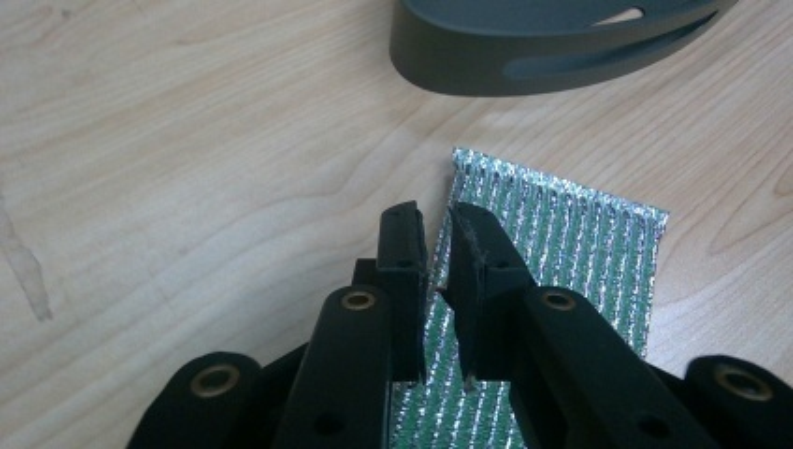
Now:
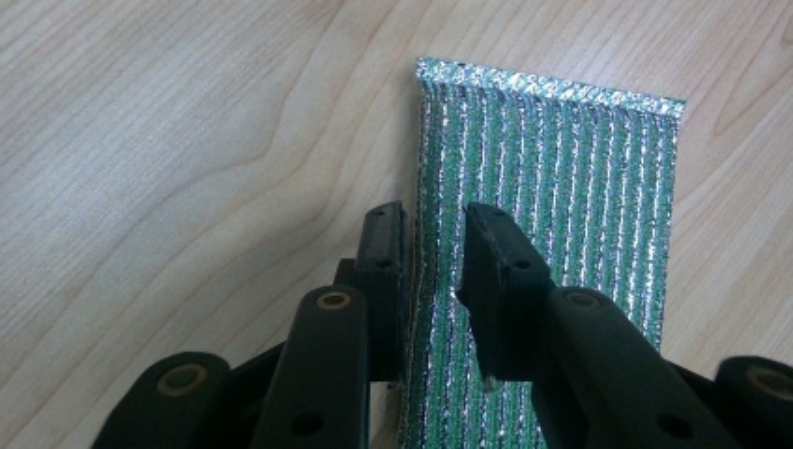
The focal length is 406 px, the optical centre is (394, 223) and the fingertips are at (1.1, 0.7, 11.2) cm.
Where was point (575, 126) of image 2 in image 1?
[567, 209]
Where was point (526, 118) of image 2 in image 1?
[527, 197]
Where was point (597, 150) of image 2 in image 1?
[585, 230]
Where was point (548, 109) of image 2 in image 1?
[547, 194]
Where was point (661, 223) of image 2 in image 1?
[642, 301]
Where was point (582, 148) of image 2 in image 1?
[572, 226]
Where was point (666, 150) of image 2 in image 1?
[648, 244]
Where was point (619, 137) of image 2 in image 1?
[605, 225]
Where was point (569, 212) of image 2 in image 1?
[556, 271]
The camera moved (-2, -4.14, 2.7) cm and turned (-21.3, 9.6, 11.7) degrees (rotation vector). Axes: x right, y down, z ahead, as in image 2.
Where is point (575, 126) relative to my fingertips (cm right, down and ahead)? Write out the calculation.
Same point in image 1: (567, 209)
Lens distortion: small
Without the rotation = (567, 209) rotated by (21.3, -9.6, -11.7) degrees = (482, 24)
Disparity in y = 24 - 126 = -102 px
Pixels from centre = 24 - 223 = -199 px
Depth = (focal length * move down - pixels from centre * move ahead) / disparity = (406 * (-4.14) - (-199) * 2.7) / (-102) = (-1680.84 - (-537.3)) / (-102) = -1143.54 / (-102) = 11.2 cm
Right of the camera = (x - centre x) * depth / focal length = (575 - 394) * 11.2 / 406 = 5.0 cm
Down from the camera = (y - centre y) * depth / focal length = (126 - 223) * 11.2 / 406 = -2.7 cm
Offset = (right, down, depth) - fingertips = (5.0, -2.7, 11.2) - (1.1, 0.7, 11.2) = (3.9, -3.4, 0.0) cm
Between the fingers? no
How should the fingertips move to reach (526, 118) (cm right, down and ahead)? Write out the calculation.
Same point in image 1: (527, 197)
Lens distortion: small
Without the rotation = (527, 197) rotated by (21.3, -9.6, -11.7) degrees = (440, 17)
Disparity in y = 17 - 118 = -101 px
Pixels from centre = 17 - 223 = -206 px
Depth = (focal length * move down - pixels from centre * move ahead) / disparity = (406 * (-4.14) - (-206) * 2.7) / (-101) = (-1680.84 - (-556.2)) / (-101) = -1124.64 / (-101) = 11.1 cm
Right of the camera = (x - centre x) * depth / focal length = (526 - 394) * 11.1 / 406 = 3.6 cm
Down from the camera = (y - centre y) * depth / focal length = (118 - 223) * 11.1 / 406 = -2.9 cm
Offset = (right, down, depth) - fingertips = (3.6, -2.9, 11.1) - (1.1, 0.7, 11.2) = (2.5, -3.6, -0.1) cm
Between the fingers? no
